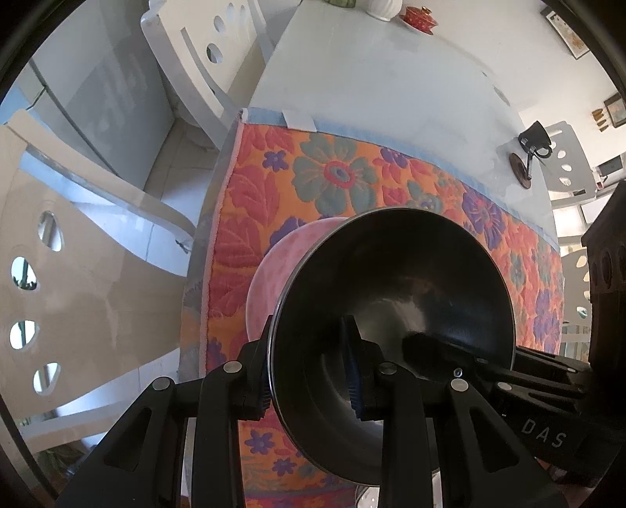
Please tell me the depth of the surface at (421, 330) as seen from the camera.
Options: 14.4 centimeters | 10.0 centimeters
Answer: 14.4 centimeters
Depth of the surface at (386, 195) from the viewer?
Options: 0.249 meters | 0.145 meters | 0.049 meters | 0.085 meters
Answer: 0.249 meters
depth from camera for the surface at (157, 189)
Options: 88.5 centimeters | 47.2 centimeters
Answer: 88.5 centimeters
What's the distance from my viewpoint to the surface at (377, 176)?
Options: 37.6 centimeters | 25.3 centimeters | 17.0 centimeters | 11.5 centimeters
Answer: 25.3 centimeters
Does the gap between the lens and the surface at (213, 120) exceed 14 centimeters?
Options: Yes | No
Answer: Yes
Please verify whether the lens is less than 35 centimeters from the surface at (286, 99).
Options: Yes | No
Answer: Yes
